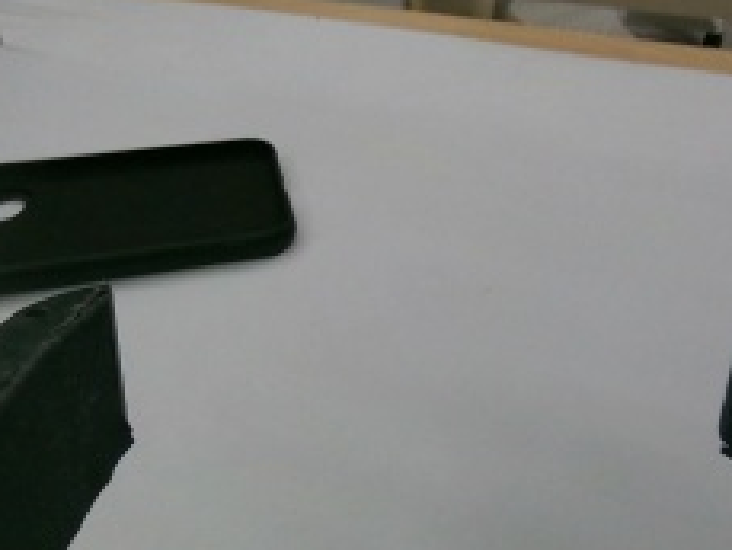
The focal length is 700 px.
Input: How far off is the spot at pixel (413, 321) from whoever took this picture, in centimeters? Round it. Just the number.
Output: 23
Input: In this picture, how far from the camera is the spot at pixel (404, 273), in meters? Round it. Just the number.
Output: 0.25
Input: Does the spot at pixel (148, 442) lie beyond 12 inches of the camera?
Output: no
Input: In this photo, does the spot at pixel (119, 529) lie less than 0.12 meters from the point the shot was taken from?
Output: no
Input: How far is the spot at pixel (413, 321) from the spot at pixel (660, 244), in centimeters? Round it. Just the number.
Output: 10
